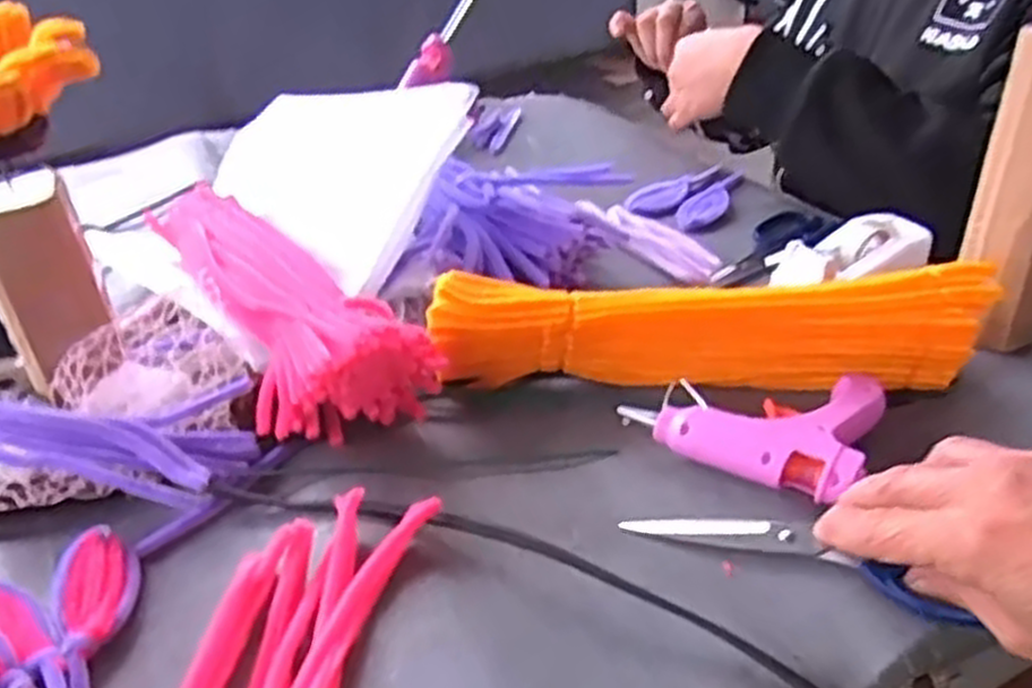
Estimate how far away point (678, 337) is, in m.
0.490
